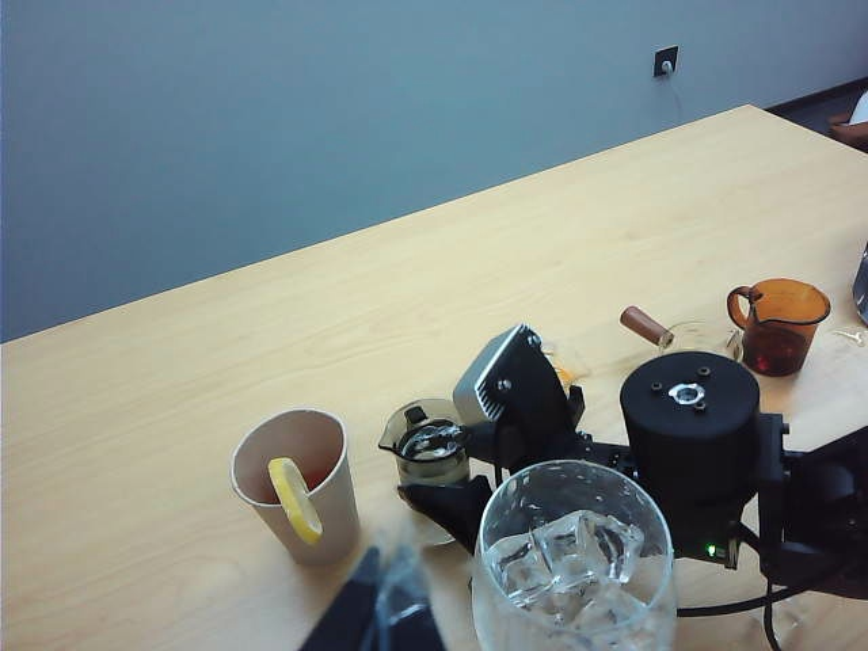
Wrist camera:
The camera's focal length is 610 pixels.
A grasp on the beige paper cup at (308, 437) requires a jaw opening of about sixty-seven millimetres.
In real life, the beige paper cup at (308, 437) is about one hundred five millimetres long.
